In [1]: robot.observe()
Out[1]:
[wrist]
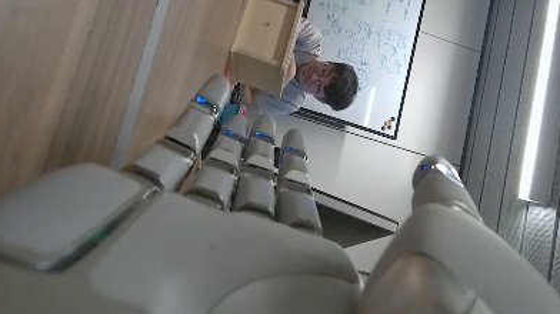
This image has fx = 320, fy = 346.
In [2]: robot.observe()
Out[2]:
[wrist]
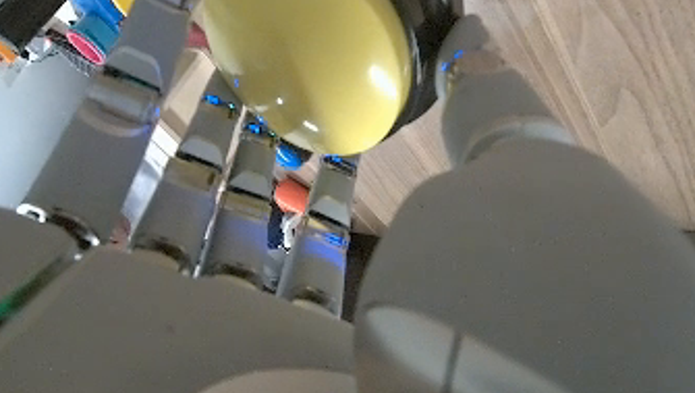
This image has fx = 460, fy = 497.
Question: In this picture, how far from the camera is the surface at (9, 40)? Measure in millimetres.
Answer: Roughly 410mm.

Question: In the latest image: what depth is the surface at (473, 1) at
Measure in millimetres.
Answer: Roughly 287mm.

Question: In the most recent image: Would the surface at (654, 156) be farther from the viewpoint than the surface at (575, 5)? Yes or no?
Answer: Yes.

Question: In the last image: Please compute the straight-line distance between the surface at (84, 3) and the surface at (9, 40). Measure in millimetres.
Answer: Roughly 311mm.

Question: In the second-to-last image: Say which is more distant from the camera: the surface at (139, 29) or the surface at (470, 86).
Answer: The surface at (470, 86).

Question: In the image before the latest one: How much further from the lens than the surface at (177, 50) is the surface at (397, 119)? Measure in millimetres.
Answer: Roughly 1714mm.

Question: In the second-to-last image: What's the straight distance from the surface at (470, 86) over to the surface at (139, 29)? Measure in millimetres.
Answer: Roughly 2629mm.

